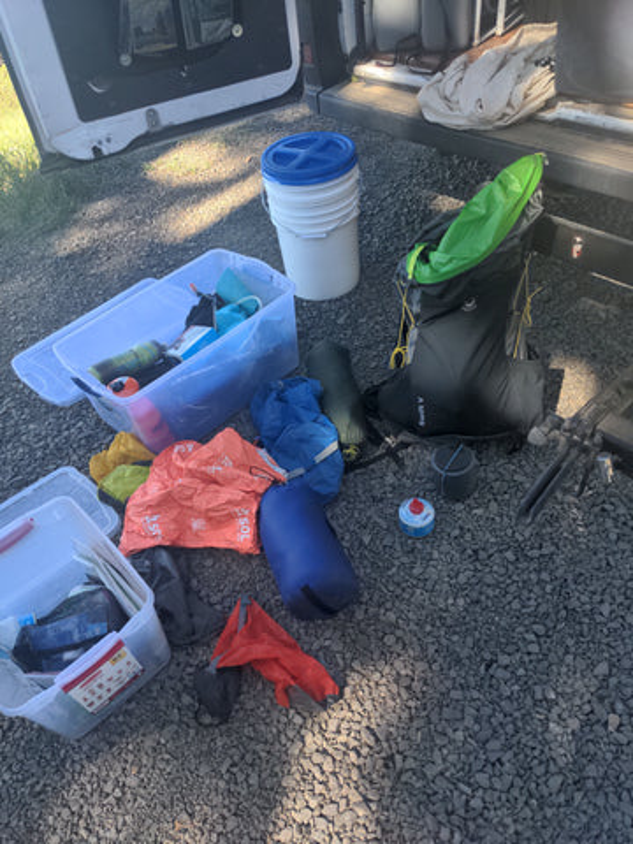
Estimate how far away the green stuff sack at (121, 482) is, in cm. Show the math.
Edge pixels: (147, 464), (114, 502)
Actual size ~ 20.4 cm
Size in the image = sqrt((147 - 114)**2 + (502 - 464)**2) = 50 px
Focal length ~ 610 px
Distance from the camera = focal length * actual size / size in the image = 610 * 20.4 / 50 = 248.9 cm
